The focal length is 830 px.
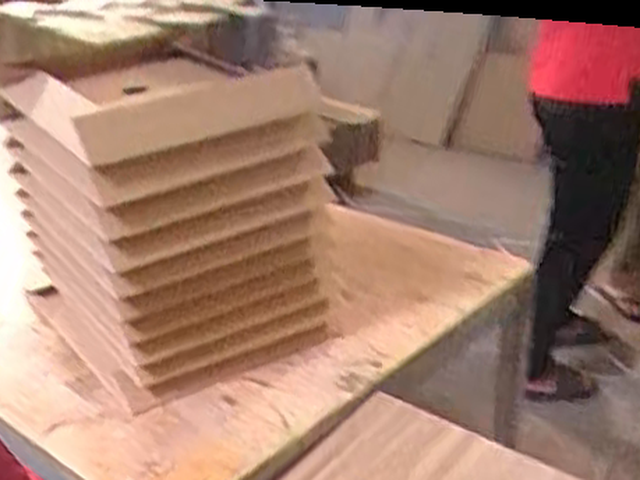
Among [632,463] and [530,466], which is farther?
[632,463]

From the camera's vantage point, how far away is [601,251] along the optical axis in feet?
7.099

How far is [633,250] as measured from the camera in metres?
2.235

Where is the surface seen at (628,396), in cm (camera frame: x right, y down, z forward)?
(73.6, 37.6, 202.2)

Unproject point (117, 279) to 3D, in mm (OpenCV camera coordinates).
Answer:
(-182, 36, 736)

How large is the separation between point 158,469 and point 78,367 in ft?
0.620

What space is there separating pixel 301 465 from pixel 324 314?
239 mm

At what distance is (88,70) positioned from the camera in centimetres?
93.7

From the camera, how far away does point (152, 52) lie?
2.926 ft

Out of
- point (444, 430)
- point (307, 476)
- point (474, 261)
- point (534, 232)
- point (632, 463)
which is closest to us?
point (307, 476)

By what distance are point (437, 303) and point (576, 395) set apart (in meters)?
1.261

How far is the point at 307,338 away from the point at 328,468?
19.8cm

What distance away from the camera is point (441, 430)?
77.0cm

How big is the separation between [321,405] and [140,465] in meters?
0.179

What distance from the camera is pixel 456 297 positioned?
0.959 m

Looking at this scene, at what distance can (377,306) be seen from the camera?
0.927 m

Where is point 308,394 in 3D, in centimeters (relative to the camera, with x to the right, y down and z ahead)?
(-1.1, 14.8, 79.8)

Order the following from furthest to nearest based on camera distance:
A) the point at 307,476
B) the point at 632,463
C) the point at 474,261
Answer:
the point at 632,463
the point at 474,261
the point at 307,476

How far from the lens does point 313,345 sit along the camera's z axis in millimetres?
859

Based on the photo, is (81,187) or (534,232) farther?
(534,232)

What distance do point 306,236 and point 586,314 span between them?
1.698 m

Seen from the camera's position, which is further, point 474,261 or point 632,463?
point 632,463

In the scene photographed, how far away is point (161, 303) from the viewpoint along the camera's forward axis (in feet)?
2.460
